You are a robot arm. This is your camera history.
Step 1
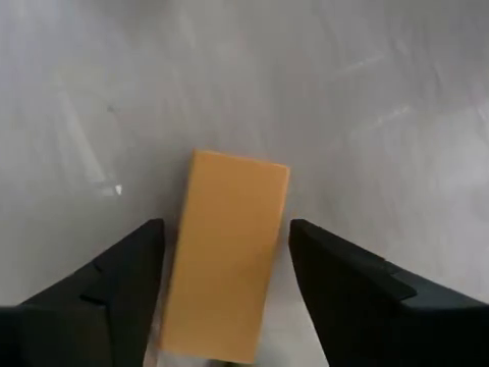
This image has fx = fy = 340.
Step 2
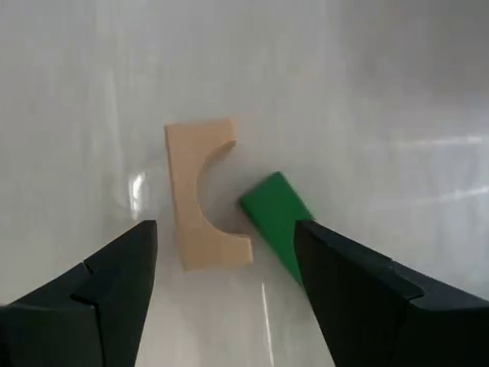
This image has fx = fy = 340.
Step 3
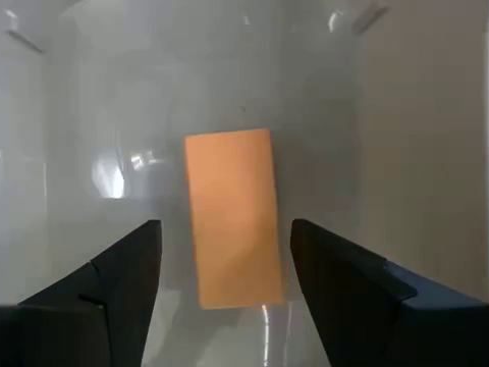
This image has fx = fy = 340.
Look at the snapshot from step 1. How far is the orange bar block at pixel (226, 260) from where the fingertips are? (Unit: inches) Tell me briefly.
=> Close to 0.7 in.
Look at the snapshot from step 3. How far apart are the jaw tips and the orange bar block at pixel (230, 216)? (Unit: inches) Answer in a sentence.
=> That's about 0.4 in.
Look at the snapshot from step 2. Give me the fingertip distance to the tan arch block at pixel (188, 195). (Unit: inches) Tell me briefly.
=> Close to 1.6 in.
